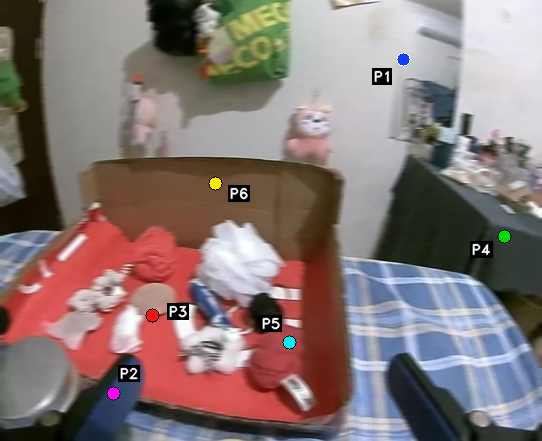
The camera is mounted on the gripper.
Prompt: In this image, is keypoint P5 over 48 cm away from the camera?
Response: no

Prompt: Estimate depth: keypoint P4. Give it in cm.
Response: ~57.8 cm

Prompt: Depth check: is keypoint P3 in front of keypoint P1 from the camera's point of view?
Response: yes

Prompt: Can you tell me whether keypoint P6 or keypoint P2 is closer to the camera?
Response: keypoint P2

